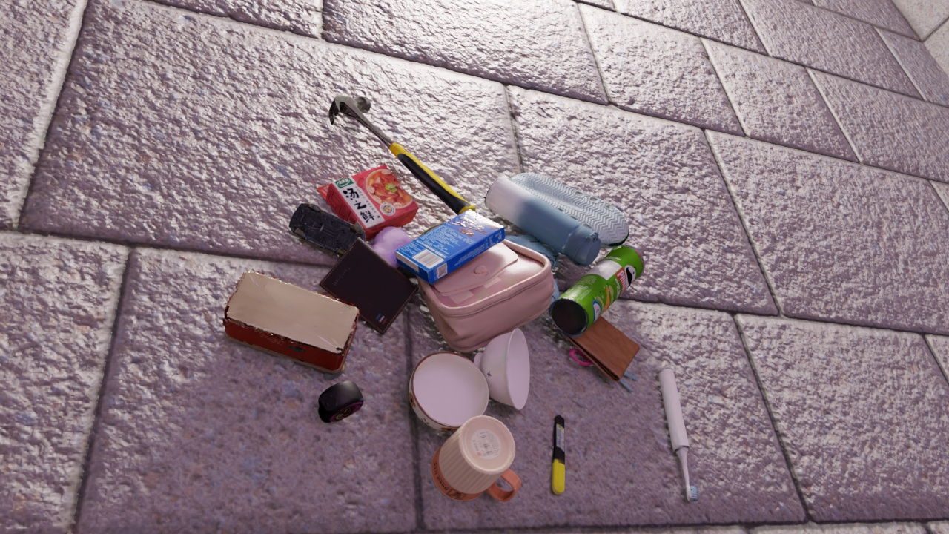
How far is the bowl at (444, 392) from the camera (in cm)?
95.7
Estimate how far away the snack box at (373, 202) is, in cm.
112.2
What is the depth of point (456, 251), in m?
1.047
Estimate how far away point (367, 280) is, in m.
1.010
